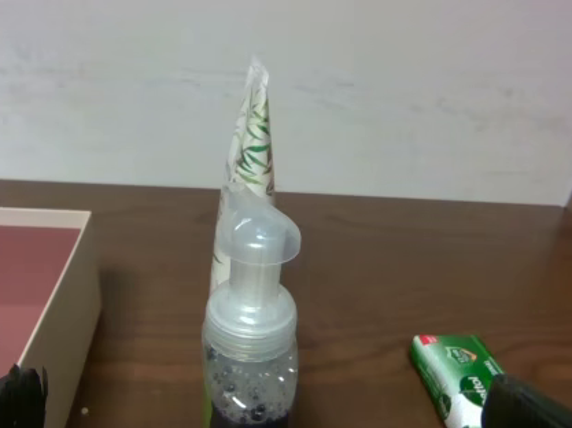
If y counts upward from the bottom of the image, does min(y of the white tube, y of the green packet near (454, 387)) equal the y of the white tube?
No

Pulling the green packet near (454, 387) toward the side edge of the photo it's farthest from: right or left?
Left

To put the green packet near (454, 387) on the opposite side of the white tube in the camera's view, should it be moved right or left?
Left

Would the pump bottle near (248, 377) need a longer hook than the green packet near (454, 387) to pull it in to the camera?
No

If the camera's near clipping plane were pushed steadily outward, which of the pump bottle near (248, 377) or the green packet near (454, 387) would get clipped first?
The pump bottle

